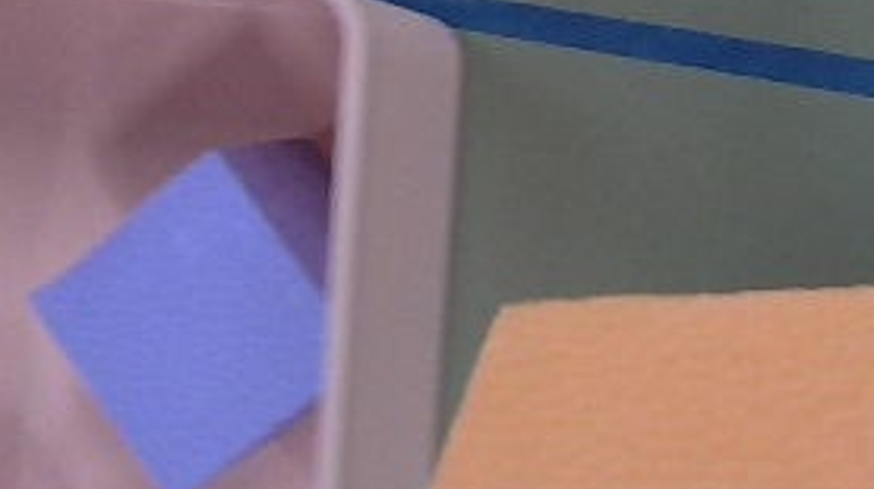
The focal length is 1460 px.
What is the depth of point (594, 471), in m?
0.142
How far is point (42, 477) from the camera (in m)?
0.415
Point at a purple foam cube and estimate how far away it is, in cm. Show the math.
Position in the image: (187, 317)
Endpoints: (150, 197), (305, 412)
Span in the image = sqrt((305 - 150)^2 + (412 - 197)^2) = 265 px
Actual span ≈ 6.3 cm
Distance = focal length * actual span / span in the image = 1460 * 6.3 / 265 = 34.7 cm
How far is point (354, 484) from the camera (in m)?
0.314
